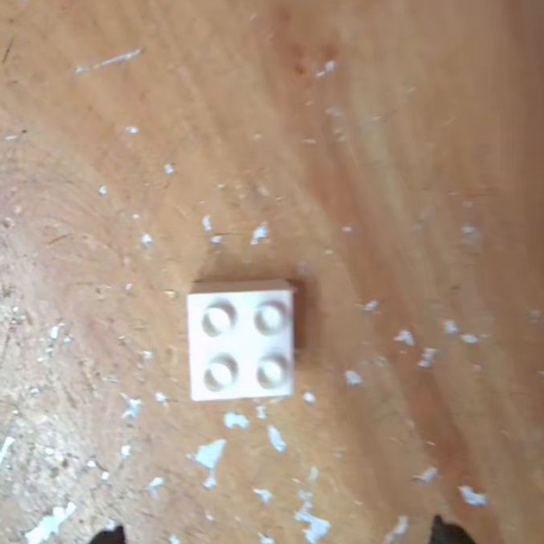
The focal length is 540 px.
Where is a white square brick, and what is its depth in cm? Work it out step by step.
Position in the image: (239, 315)
Endpoints: (238, 283), (245, 397)
Apparent size = √((245 − 238)² + (397 − 283)²) = 114 px
Physical size ≈ 3.4 cm
Distance from the camera = focal length × physical size / apparent size = 540 × 3.4 / 114 = 16.1 cm
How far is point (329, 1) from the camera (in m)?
0.175
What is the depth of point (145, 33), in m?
0.171
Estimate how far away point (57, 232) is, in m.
0.175
